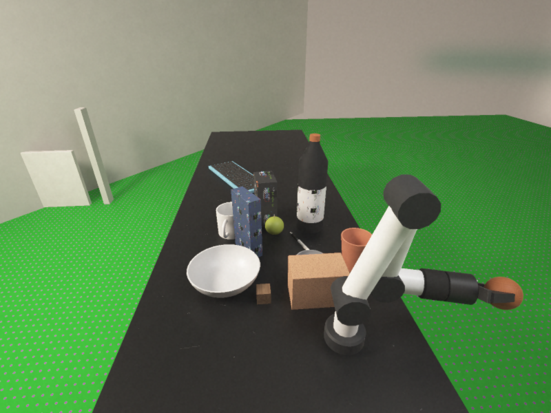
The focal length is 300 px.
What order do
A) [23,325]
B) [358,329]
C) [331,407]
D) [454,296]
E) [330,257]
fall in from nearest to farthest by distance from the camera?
1. [331,407]
2. [454,296]
3. [358,329]
4. [330,257]
5. [23,325]

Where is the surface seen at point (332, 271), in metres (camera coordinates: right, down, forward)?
(0.127, 0.146, 0.669)

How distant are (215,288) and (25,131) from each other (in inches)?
92.46

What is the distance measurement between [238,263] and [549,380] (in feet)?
4.397

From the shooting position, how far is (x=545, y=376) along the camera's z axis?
1.187 m

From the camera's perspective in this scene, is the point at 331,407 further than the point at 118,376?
No

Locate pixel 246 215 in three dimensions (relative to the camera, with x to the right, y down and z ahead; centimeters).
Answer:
(-7.8, 2.3, 79.4)

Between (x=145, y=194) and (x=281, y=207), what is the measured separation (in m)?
1.906

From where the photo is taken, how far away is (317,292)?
675 millimetres

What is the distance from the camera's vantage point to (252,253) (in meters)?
0.796

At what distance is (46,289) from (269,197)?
1475 millimetres

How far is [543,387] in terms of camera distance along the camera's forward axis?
45.34 inches

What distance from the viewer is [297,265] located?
688 millimetres

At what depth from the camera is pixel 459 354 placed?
1.272 meters

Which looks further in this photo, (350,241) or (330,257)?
(350,241)

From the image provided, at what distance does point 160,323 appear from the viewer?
26.13 inches

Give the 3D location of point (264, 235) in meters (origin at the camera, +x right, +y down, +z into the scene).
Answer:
(-0.037, 0.092, 0.964)

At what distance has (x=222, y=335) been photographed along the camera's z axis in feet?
2.083

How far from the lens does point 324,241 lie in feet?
3.049

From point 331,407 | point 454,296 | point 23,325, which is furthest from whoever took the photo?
point 23,325

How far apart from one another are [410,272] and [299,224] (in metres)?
0.447

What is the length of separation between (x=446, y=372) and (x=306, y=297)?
3.074ft

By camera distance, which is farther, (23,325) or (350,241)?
(23,325)
